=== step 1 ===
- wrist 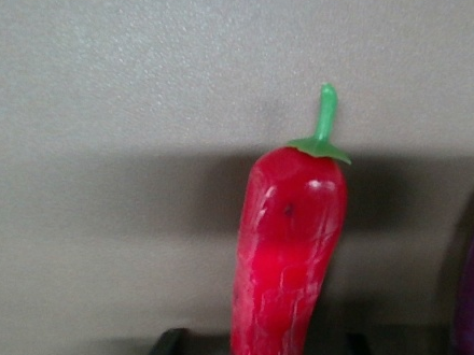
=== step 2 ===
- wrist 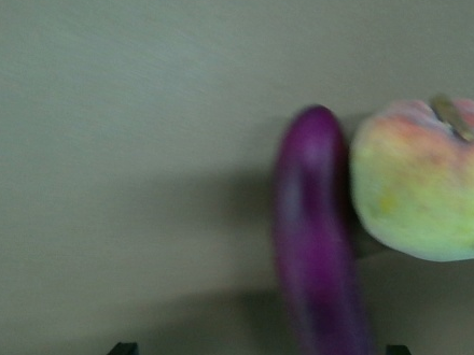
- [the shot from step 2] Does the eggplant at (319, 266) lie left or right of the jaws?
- right
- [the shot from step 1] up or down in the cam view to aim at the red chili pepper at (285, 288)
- up
